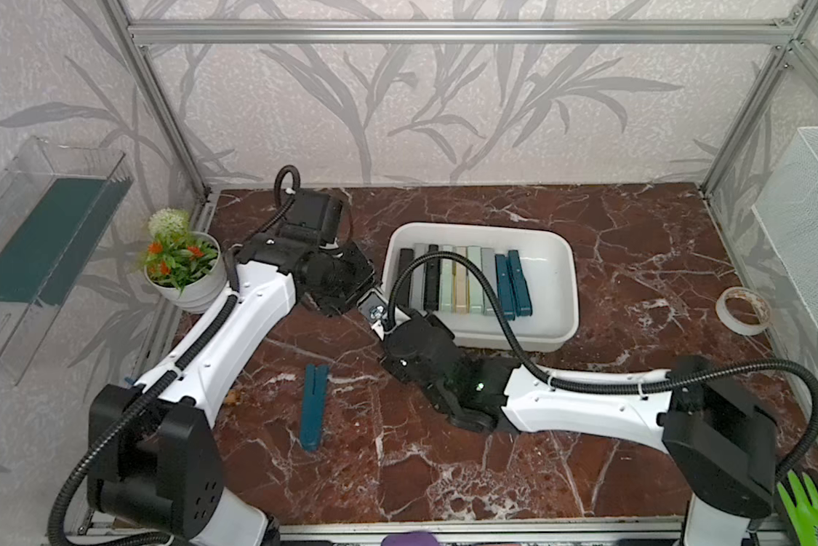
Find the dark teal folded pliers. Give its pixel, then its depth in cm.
(315, 376), 92.9 cm
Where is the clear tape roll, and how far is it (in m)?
(742, 327), 0.995 m
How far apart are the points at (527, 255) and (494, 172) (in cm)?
25.3
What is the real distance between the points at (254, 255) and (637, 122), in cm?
88.6
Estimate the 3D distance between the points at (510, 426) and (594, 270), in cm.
55.5
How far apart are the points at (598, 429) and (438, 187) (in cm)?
78.2
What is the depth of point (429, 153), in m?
1.204
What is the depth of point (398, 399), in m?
0.916
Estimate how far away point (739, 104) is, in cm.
110.6
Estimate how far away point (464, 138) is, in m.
1.175
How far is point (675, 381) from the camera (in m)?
0.490
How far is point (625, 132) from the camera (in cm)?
116.8
